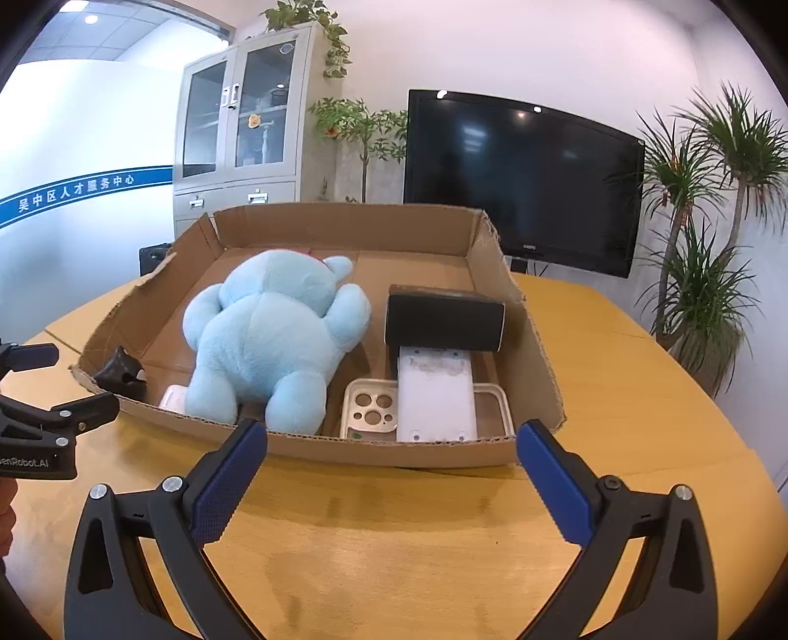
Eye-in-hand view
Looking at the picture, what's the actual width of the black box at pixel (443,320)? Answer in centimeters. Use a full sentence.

For the black box at pixel (443,320), the width is 4.8 centimeters.

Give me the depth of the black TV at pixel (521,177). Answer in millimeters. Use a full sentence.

The black TV at pixel (521,177) lies at roughly 1089 millimeters from the camera.

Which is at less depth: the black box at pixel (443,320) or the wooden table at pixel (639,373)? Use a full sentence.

Comparing how far the black box at pixel (443,320) and the wooden table at pixel (639,373) are from the camera, the nearer is the black box.

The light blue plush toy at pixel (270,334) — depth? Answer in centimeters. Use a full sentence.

From the lens, the light blue plush toy at pixel (270,334) is about 22.5 centimeters away.

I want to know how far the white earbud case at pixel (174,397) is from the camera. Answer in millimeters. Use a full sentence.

In camera coordinates, the white earbud case at pixel (174,397) has a depth of 228 millimeters.

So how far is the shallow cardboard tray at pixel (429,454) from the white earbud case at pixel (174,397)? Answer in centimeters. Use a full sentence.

The Euclidean distance from the shallow cardboard tray at pixel (429,454) to the white earbud case at pixel (174,397) measures 23.5 centimeters.

